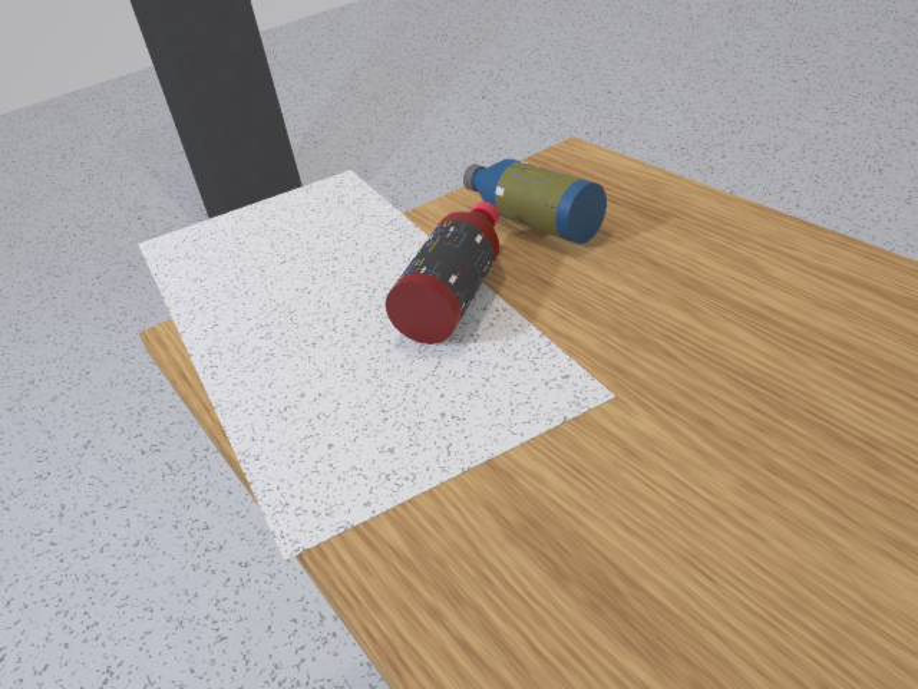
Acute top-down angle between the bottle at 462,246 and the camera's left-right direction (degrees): 70
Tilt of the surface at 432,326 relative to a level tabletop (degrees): 90
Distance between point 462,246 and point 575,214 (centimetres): 14
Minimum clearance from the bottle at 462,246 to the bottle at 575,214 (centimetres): 2
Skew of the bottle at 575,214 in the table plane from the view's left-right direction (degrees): 46
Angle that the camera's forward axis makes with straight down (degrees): 54
